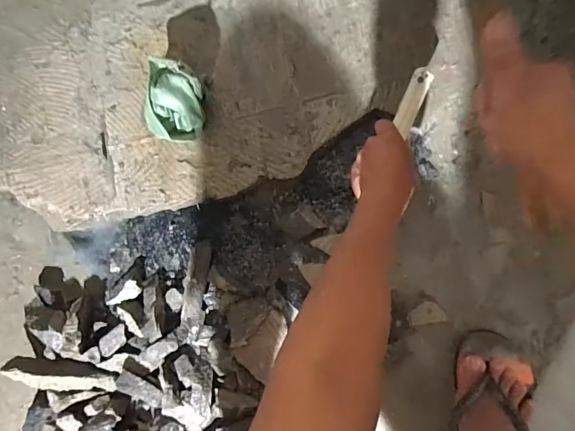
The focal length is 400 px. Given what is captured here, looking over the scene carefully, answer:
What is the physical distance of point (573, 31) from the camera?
385 mm

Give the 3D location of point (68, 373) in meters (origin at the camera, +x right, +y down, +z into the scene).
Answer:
(-0.339, 0.244, 0.618)

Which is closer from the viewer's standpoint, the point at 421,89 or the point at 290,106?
the point at 421,89

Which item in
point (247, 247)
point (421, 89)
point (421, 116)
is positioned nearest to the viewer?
point (421, 89)

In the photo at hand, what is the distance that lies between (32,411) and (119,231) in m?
0.316

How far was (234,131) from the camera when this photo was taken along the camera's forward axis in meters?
0.613

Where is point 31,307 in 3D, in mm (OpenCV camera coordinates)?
(-406, 146, 634)

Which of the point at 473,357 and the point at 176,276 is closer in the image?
the point at 473,357

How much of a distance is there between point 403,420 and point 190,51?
25.53 inches

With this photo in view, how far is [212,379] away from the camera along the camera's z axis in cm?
61.1

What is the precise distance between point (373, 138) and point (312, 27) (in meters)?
0.218

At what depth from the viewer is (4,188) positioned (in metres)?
0.669

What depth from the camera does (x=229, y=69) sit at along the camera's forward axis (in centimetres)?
62.1

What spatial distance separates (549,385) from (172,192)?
2.348 ft

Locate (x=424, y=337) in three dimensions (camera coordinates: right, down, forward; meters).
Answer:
(0.203, 0.181, 0.593)

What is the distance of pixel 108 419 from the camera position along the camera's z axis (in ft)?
2.017

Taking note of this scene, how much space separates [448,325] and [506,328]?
0.256ft

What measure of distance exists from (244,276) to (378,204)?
289mm

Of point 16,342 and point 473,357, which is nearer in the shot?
point 473,357

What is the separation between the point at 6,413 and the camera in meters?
0.684

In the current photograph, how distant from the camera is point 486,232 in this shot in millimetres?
580

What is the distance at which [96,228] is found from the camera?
2.168ft

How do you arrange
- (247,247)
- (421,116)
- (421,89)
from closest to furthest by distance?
(421,89) < (421,116) < (247,247)
